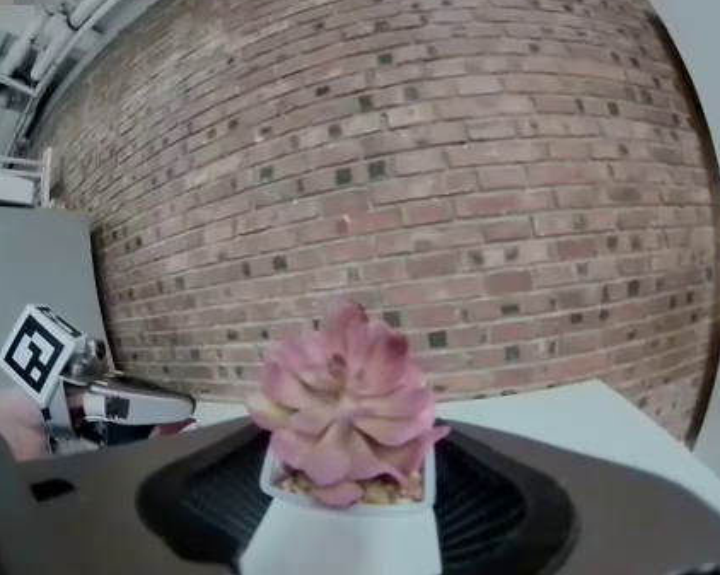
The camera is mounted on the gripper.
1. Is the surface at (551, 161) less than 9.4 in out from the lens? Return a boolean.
False
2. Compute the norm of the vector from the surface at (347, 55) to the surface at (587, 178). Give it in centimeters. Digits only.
66.5
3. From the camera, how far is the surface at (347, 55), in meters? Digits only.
0.529
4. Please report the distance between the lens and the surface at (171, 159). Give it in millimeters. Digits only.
656
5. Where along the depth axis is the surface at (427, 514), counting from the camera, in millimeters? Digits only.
310
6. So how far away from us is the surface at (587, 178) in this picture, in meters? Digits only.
0.468
